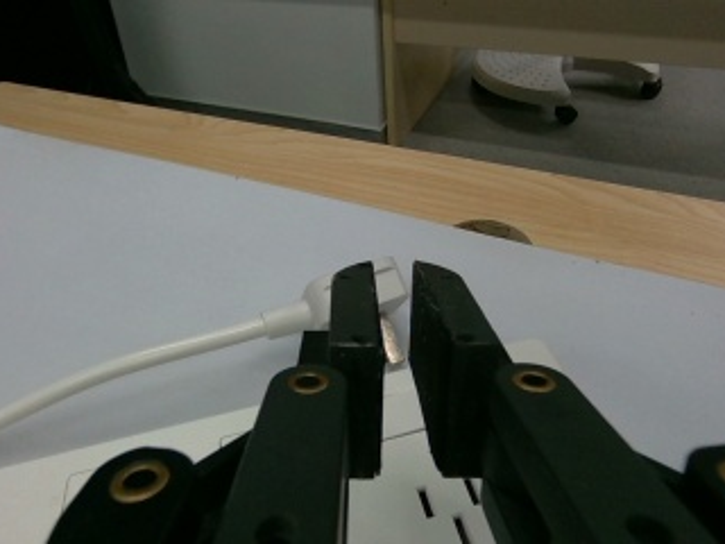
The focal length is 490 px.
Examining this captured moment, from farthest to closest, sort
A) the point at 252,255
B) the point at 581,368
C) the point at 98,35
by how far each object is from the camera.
the point at 98,35 > the point at 252,255 > the point at 581,368

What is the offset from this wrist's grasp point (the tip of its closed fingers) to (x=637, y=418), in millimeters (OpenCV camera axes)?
(87, 43, 56)

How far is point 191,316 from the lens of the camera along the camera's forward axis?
216 mm

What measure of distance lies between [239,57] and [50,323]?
4.641 ft

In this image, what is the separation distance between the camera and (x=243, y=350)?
200 mm

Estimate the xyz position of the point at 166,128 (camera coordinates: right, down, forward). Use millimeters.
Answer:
(-162, -118, 400)

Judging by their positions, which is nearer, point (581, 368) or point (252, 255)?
point (581, 368)

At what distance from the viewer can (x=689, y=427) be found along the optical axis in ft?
0.542

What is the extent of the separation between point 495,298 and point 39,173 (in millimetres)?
301

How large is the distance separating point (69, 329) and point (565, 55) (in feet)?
4.139

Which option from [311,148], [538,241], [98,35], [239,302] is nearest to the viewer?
[239,302]

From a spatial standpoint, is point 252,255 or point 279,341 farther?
point 252,255

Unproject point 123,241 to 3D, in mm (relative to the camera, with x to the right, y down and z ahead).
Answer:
(-128, -16, 259)

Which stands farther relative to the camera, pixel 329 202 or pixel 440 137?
pixel 440 137

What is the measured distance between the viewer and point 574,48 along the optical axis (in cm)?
116.2

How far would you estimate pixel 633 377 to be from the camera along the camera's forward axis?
0.181 m

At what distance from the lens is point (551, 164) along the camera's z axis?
4.689ft

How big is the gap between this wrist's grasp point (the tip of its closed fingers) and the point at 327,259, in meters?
0.127

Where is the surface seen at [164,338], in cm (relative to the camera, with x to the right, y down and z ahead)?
(-8.4, 2.8, 20.7)

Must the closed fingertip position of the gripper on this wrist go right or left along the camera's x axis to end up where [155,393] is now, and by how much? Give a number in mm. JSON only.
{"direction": "left", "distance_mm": 86}

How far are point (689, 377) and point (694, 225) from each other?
0.127 metres

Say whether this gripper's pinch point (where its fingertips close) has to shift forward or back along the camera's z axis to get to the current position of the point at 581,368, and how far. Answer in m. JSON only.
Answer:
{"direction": "forward", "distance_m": 0.072}

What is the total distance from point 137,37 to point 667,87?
179.2 cm

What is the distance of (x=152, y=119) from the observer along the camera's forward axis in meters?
0.413

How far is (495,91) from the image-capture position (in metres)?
1.650

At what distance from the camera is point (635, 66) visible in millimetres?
1654

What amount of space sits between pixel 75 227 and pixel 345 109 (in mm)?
1256
